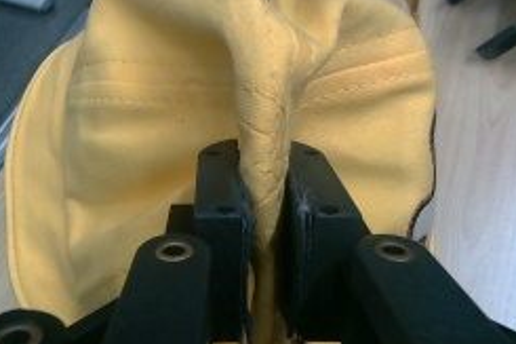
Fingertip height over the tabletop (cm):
29.7
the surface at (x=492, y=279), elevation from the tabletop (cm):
0.0
